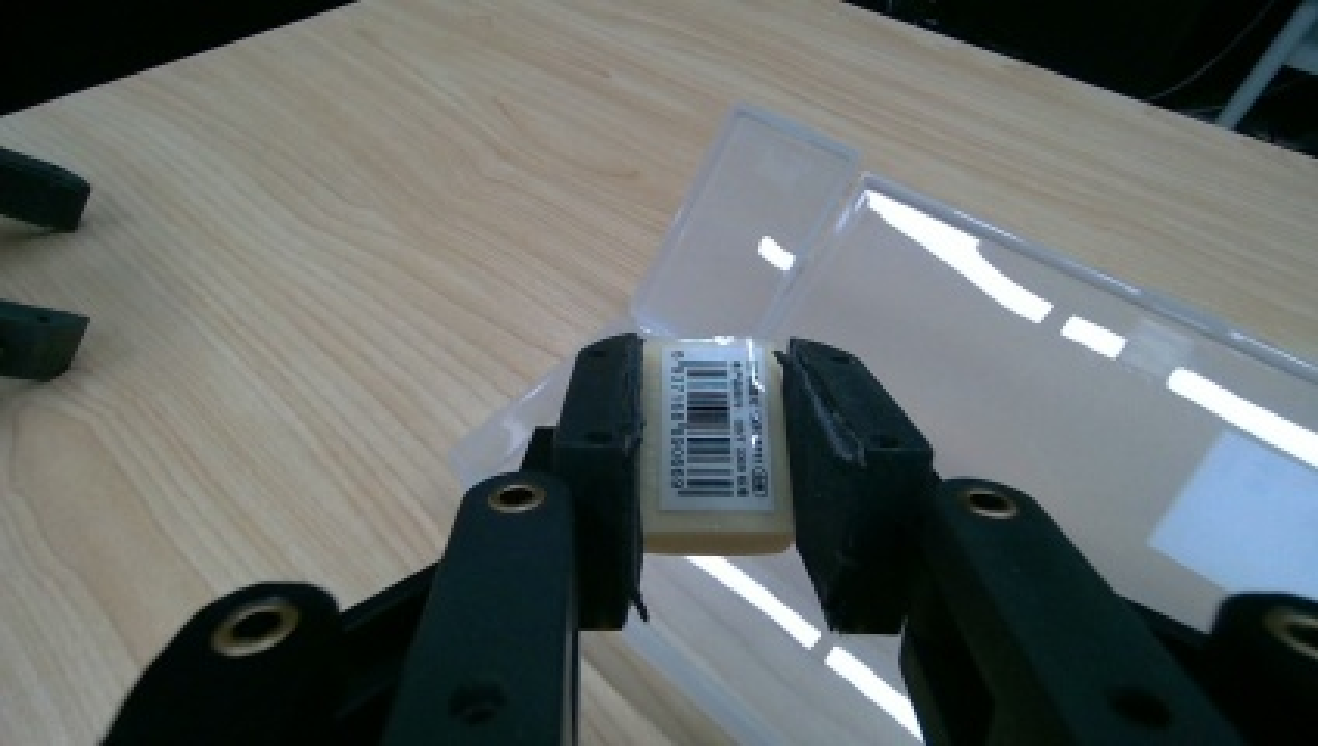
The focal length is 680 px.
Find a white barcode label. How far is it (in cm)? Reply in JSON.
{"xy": [716, 411], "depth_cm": 10.1}
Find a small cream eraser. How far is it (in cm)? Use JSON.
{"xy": [716, 477], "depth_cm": 9.4}
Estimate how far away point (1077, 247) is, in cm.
27.7
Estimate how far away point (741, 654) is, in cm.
16.7
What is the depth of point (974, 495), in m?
0.07
